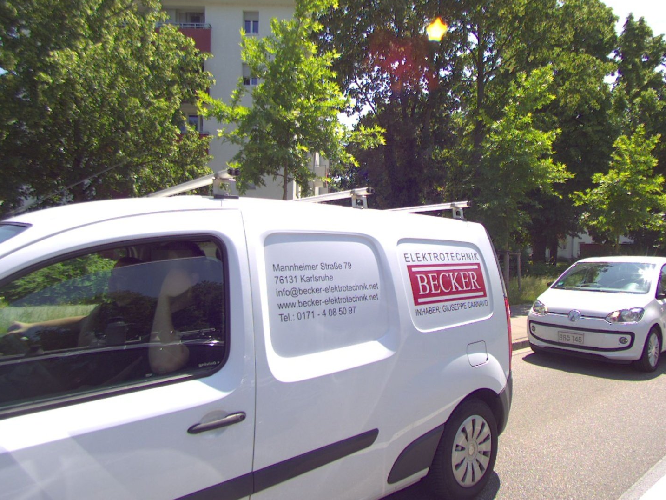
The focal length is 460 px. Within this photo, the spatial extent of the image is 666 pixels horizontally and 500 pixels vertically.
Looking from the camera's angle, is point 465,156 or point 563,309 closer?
point 563,309

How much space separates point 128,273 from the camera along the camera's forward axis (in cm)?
167

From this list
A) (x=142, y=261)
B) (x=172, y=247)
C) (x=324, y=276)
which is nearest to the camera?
(x=142, y=261)

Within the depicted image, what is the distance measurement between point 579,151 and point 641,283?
18803mm

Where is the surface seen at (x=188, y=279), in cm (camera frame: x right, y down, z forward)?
(-64, 13, 202)

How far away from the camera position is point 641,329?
5.83 metres

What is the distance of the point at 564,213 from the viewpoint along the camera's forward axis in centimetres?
2490

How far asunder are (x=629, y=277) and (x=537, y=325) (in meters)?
2.94

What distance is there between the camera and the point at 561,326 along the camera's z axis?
21.0 feet

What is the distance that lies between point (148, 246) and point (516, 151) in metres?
13.1

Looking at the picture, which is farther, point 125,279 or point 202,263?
point 202,263

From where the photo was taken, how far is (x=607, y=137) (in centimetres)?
2388

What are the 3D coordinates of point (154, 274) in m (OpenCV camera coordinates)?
(-0.69, 0.09, 1.79)

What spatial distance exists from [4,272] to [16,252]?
0.07m

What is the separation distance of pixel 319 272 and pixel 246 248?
1.39 feet

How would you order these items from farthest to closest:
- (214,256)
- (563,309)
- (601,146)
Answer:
(601,146)
(563,309)
(214,256)

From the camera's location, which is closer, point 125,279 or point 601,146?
point 125,279

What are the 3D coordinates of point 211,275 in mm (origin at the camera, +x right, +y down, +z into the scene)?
(-529, 106, 2000)

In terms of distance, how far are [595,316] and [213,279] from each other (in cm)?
581

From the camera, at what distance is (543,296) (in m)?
6.91

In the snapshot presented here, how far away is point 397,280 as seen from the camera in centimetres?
254

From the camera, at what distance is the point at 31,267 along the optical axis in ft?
4.88

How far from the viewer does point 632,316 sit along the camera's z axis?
6.07m
